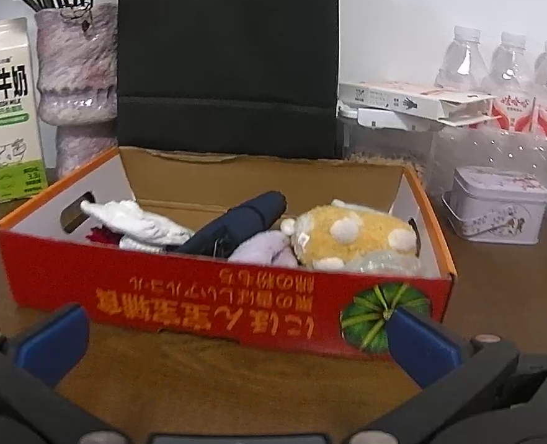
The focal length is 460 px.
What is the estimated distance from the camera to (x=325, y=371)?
29.1 centimetres

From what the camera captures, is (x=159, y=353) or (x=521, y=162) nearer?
(x=159, y=353)

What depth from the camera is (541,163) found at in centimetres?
50.9

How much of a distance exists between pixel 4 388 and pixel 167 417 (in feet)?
0.666

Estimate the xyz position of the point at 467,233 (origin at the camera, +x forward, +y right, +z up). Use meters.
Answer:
(0.470, 0.210, -0.014)

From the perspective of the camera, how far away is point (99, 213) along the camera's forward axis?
1.181 ft

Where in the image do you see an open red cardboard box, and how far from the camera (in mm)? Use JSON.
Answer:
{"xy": [176, 299], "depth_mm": 299}

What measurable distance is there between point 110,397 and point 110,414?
16 millimetres

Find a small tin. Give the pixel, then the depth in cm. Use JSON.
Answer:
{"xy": [495, 205], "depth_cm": 45.1}

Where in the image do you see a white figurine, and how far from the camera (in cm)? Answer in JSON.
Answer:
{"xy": [133, 220], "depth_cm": 36.3}

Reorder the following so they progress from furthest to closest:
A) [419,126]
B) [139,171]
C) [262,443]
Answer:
1. [139,171]
2. [419,126]
3. [262,443]

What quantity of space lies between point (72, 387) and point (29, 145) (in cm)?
37.3

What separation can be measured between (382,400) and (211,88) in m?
0.361

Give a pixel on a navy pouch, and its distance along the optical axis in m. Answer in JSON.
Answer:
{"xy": [239, 223], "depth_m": 0.353}

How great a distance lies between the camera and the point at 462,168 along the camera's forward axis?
502 millimetres

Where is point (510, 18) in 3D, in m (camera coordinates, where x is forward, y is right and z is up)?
(0.489, 0.306, 0.253)

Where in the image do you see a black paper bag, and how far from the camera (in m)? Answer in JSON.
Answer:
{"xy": [230, 39], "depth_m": 0.458}

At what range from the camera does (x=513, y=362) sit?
0.080 meters

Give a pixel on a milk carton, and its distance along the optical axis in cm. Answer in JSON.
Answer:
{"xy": [10, 113], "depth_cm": 49.0}

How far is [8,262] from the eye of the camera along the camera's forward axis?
31.2 centimetres

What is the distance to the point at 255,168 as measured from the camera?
1.613 feet

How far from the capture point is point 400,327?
12.8 centimetres

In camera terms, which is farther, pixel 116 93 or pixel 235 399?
pixel 116 93
